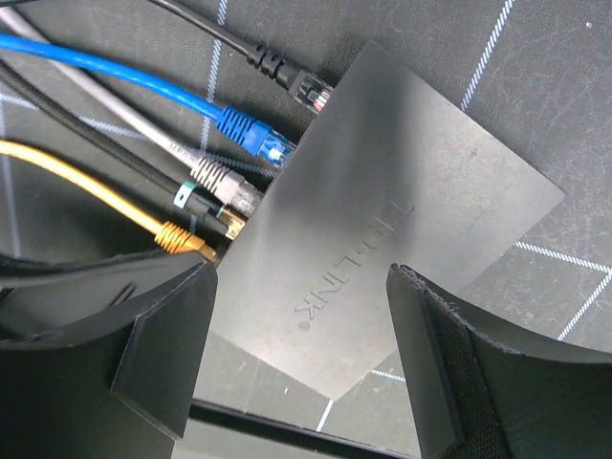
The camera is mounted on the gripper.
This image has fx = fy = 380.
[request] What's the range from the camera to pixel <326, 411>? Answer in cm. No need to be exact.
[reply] 26 cm.
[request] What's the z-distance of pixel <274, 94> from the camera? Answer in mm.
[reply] 166 mm.
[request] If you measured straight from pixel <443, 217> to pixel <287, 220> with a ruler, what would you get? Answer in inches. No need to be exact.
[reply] 3 in.
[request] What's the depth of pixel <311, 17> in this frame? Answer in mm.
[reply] 151 mm.
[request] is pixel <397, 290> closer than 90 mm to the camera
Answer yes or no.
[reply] No.
